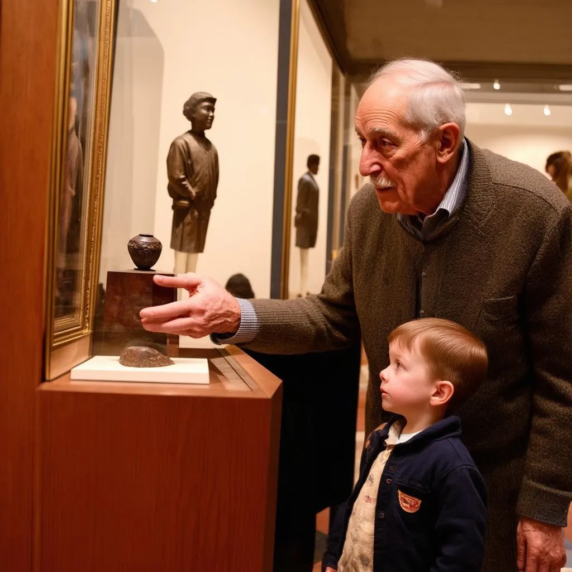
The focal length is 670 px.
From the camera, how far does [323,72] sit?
12.3ft

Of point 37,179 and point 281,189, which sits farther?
point 281,189

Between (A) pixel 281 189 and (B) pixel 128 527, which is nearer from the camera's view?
(B) pixel 128 527

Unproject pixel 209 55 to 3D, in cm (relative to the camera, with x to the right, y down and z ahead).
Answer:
(-36, -107, 310)

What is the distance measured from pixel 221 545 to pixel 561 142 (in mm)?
2673

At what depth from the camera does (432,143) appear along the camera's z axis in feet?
5.17

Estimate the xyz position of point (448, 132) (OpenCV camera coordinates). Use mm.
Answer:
(382, -363, 1579)

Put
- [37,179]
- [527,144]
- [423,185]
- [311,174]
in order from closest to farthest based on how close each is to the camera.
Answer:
[37,179] → [423,185] → [527,144] → [311,174]

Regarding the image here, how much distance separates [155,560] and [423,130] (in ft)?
3.60

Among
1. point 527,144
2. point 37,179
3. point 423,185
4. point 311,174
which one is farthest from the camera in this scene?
point 311,174

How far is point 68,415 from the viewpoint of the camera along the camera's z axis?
1308 mm

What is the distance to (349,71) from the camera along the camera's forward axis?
3.46 metres

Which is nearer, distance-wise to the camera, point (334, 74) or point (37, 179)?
point (37, 179)

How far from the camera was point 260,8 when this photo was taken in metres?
3.36

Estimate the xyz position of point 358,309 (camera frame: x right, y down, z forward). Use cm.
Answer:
(20, 6, 183)

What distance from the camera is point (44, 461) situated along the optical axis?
1.32 meters

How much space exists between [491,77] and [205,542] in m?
2.56

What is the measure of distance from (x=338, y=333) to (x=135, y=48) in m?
1.18

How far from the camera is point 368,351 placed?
1.83 metres

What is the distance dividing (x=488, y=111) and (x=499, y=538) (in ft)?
6.92

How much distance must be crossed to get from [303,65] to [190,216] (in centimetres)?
143

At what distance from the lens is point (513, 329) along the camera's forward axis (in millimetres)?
1645

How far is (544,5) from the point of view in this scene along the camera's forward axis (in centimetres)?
293
